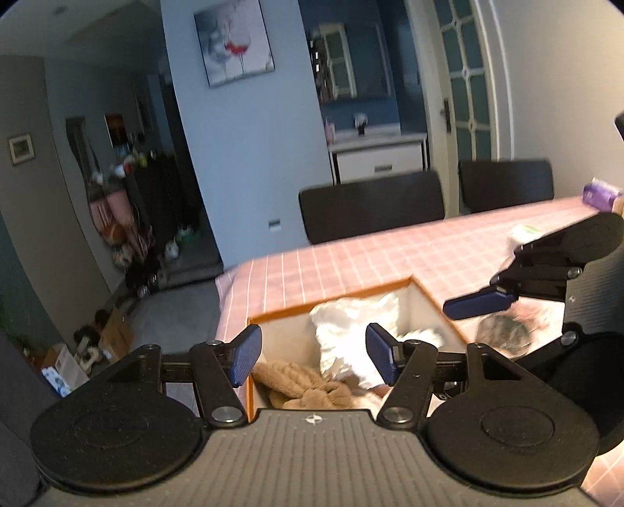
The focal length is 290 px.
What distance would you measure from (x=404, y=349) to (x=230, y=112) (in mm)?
1961

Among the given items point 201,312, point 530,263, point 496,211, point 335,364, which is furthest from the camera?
point 201,312

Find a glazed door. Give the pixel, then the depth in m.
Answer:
(466, 70), 1.366 m

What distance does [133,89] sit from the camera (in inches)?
109.04

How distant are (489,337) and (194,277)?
2.422 metres

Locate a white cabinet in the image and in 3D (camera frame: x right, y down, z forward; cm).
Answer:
(378, 160), at (46.2, -73.1, 202.1)

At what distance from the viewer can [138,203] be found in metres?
2.465

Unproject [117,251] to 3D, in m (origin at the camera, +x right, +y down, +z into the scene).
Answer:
(-1.845, -0.077, 2.259)

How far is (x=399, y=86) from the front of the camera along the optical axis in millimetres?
2124

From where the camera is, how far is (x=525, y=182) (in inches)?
30.83

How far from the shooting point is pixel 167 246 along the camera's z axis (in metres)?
2.805

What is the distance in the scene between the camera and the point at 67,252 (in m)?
1.646

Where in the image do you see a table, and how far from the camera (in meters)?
[350, 258], 0.664 meters

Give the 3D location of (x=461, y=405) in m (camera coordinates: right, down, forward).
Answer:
(0.035, 0.035, 0.058)

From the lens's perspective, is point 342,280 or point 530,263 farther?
point 342,280

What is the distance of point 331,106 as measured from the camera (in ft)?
7.410

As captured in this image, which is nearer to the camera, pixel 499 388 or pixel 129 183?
pixel 499 388

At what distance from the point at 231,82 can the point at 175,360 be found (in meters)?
1.974

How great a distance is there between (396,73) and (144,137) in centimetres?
312.9

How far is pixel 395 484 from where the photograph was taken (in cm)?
4.2
